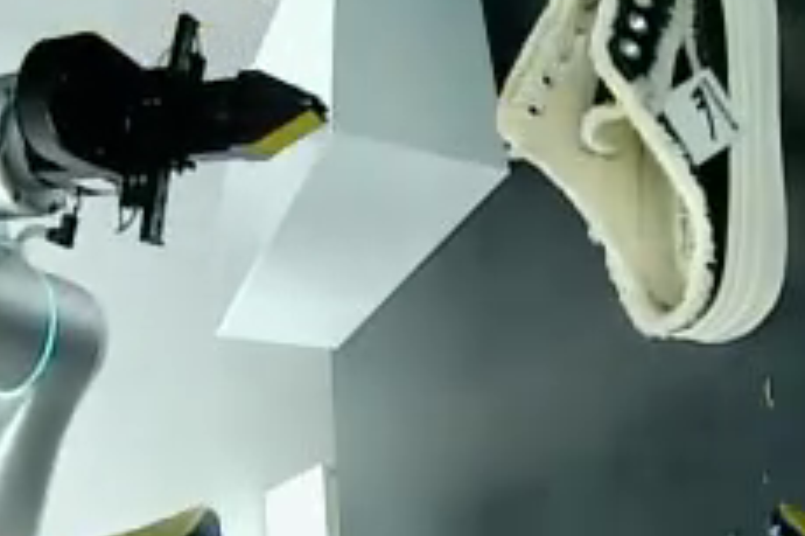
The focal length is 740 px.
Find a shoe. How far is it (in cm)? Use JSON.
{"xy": [652, 117], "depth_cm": 29.5}
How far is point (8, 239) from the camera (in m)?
0.438
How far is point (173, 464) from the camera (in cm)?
148.7
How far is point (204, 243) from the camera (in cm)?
166.4
